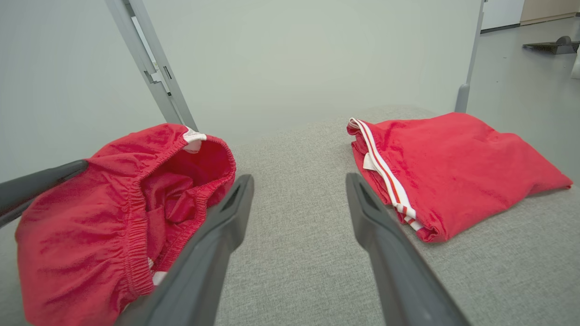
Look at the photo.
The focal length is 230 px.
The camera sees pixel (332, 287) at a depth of 0.19m.
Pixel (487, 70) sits 1.49m from the camera.
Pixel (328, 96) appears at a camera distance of 0.74m.
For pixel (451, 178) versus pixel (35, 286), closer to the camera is pixel (35, 286).
